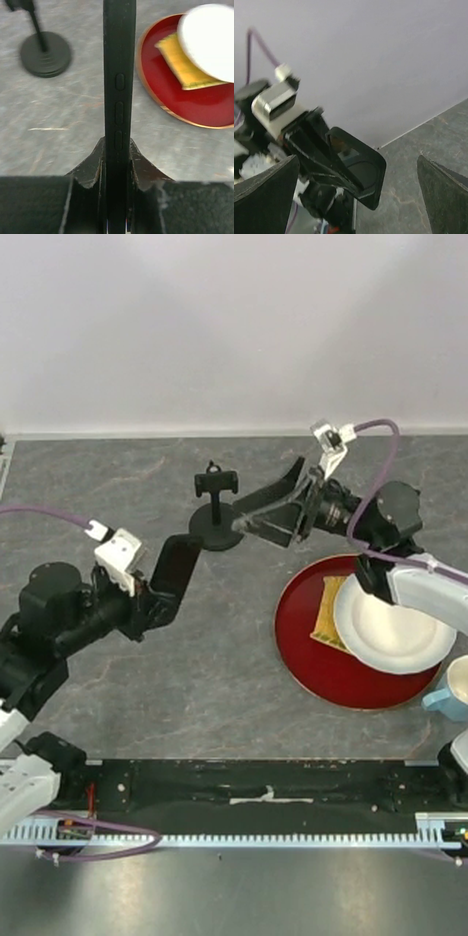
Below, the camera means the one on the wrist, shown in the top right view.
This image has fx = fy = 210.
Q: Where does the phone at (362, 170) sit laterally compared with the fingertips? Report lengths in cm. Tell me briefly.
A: Best guess: 0.4 cm to the right.
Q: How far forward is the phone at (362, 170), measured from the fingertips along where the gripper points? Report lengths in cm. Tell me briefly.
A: 6.5 cm ahead.
